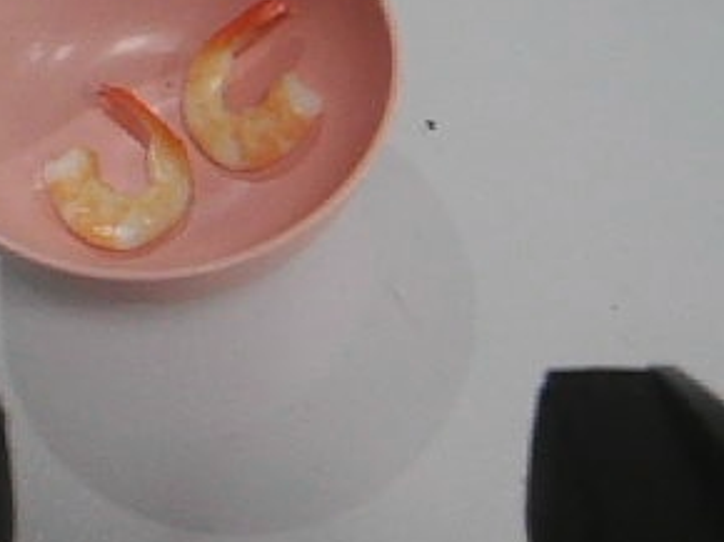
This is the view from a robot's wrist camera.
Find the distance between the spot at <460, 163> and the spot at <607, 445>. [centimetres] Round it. 28 centimetres.
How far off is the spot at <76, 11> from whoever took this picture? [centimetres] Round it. 36 centimetres.
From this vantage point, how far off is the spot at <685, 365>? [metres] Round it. 0.36 metres.
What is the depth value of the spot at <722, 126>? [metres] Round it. 0.40 metres.
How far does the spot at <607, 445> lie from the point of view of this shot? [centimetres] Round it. 10 centimetres.
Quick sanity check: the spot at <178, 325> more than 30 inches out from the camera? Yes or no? No.
